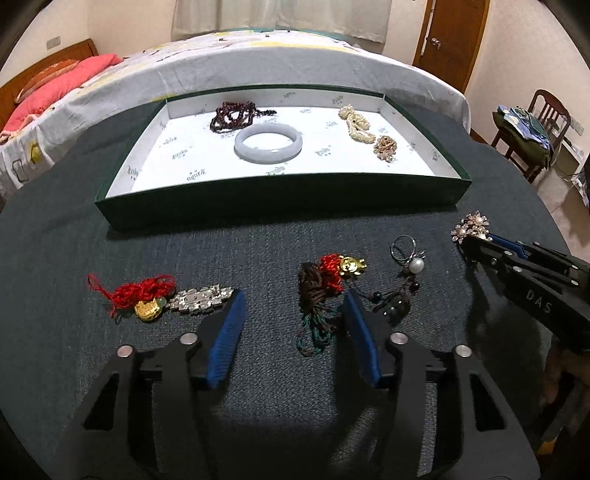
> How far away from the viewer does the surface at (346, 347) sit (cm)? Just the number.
11.4
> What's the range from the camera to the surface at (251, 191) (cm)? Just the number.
14.2
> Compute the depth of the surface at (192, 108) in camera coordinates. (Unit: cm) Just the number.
25.5
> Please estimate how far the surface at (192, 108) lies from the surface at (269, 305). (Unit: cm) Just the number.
28.4
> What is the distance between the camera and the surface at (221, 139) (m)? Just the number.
0.222
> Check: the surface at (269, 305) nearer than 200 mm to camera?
Yes
